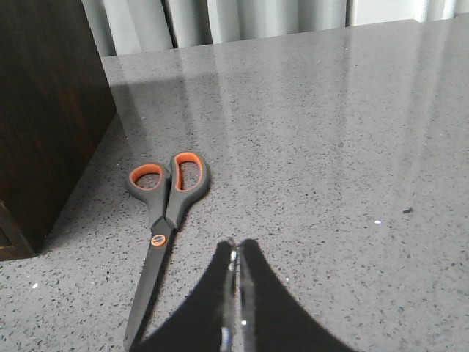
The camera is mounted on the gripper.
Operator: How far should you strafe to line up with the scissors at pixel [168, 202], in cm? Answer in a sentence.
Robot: The off-center distance of the scissors at pixel [168, 202] from the gripper centerline is 5.5cm to the left.
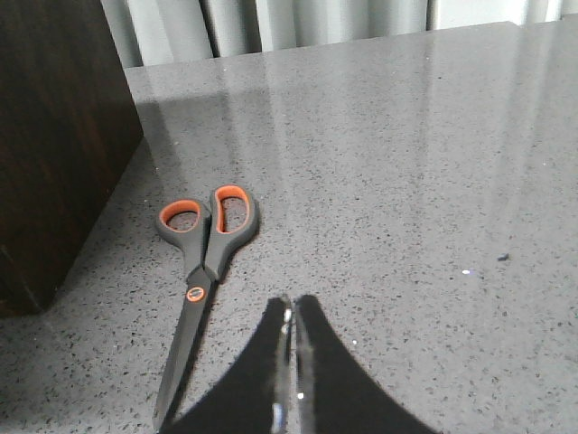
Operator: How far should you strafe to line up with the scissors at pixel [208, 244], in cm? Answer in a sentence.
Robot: The off-center distance of the scissors at pixel [208, 244] from the gripper centerline is 5.6cm to the left.
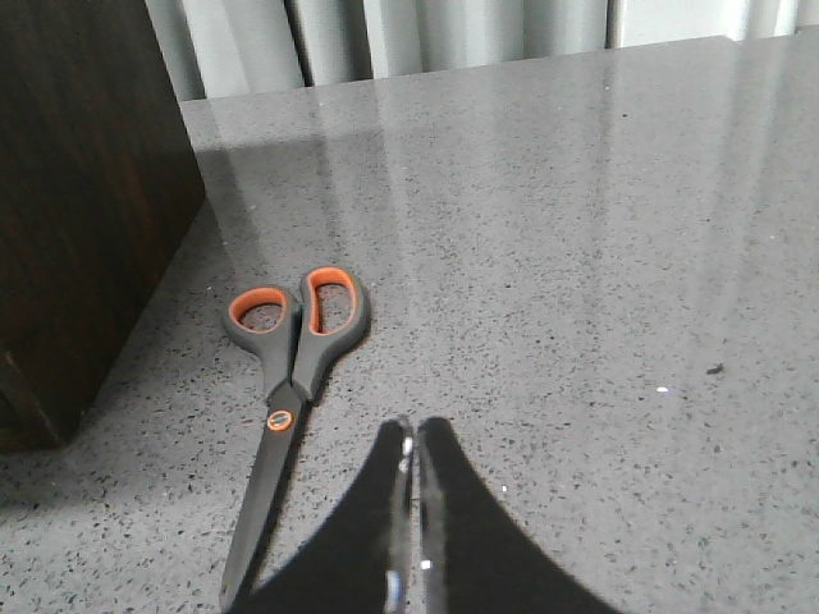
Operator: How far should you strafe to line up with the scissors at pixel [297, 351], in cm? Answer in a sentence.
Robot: The off-center distance of the scissors at pixel [297, 351] from the gripper centerline is 5.5cm to the left.
